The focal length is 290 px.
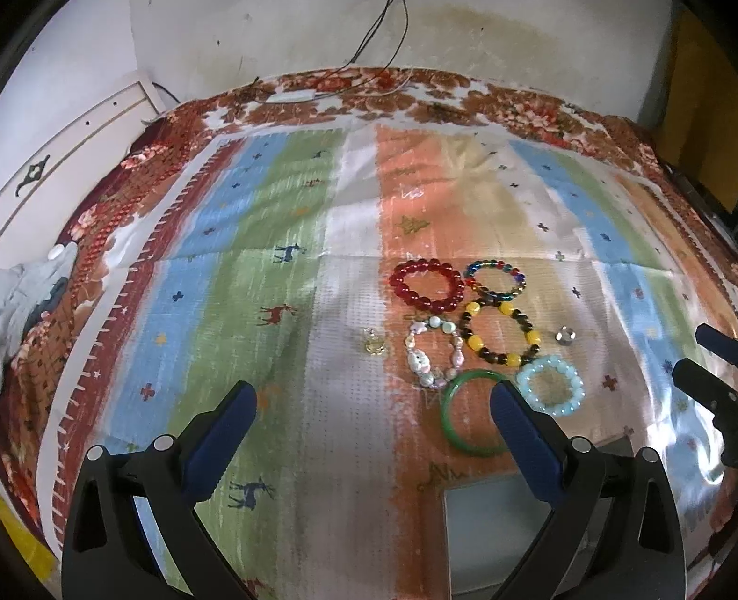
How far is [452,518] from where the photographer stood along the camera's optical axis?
107mm

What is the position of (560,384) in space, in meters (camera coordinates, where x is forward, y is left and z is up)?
(0.213, -0.175, -0.076)

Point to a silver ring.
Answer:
[565,336]

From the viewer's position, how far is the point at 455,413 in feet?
0.674

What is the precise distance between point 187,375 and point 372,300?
7.45 inches

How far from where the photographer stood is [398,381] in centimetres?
22.0

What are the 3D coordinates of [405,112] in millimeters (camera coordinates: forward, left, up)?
(607, -89, 472)

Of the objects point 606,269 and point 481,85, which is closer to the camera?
point 606,269

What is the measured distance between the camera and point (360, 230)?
1.089ft

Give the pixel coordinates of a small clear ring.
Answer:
[374,344]

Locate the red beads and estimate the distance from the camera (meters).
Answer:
[427, 284], 0.284 meters

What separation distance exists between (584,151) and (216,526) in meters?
1.044

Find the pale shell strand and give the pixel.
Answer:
(432,354)

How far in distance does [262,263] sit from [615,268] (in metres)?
0.470

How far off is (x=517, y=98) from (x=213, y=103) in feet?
3.209

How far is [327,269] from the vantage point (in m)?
0.294

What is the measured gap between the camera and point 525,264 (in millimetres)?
300

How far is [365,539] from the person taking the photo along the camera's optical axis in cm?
14.4

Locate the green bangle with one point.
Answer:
(474,414)

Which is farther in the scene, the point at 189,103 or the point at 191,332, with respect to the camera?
the point at 189,103

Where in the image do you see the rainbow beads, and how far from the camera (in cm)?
(496,280), 28.8 cm

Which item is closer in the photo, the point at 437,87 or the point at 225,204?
the point at 225,204

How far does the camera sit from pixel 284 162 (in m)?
0.447
